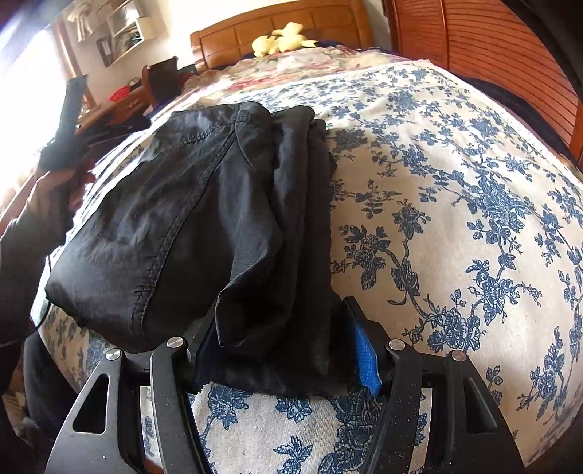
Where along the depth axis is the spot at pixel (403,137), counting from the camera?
approximately 24.8 centimetres
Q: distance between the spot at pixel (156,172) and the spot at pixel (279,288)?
approximately 16.9 centimetres
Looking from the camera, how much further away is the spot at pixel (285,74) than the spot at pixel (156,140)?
approximately 55.1 centimetres
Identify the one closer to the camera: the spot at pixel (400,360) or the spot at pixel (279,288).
the spot at pixel (400,360)
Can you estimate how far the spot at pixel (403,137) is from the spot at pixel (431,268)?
approximately 21.3 centimetres
